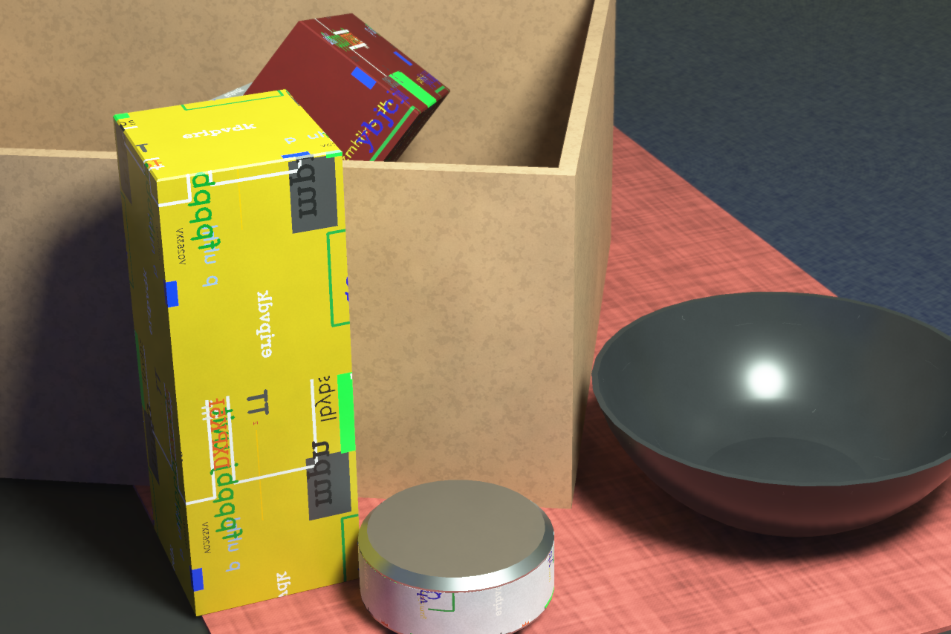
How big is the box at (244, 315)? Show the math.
Actual span ≈ 21.8 cm
Endpoints: (223, 99), (273, 597)
Span in pixels = √((273 − 223)² + (597 − 99)²) = 501 px
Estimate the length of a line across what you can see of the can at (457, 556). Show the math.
Actual span ≈ 8.3 cm
Endpoints: (359, 556), (553, 556)
Span in pixels = 553 − 359 = 194 px
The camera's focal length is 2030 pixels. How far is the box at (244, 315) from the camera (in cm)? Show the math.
Distance = focal length × actual span / span in pixels = 2030 × 21.8 / 501 = 88.3 cm
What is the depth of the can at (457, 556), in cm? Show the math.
Distance = focal length × actual span / span in pixels = 2030 × 8.3 / 194 = 86.9 cm
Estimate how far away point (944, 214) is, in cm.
280.6
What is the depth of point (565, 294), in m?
0.903
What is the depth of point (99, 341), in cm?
94.3
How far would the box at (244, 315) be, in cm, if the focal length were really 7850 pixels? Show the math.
Distance = focal length × actual span / span in pixels = 7850 × 21.8 / 501 = 341.6 cm
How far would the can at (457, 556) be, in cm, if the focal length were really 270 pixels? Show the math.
Distance = focal length × actual span / span in pixels = 270 × 8.3 / 194 = 11.6 cm
